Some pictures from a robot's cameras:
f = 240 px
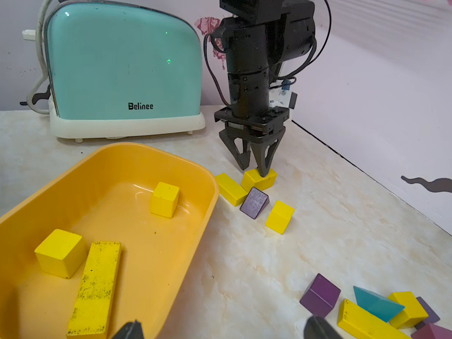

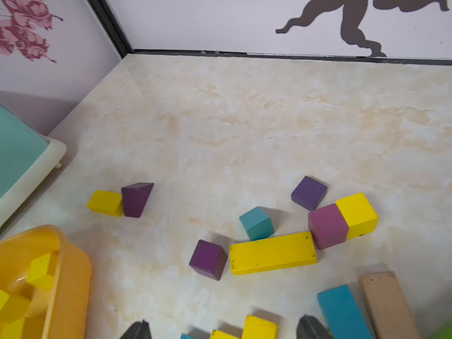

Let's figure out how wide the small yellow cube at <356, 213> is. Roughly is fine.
3 centimeters
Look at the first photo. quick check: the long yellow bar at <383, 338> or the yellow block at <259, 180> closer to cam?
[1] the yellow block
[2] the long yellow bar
[2]
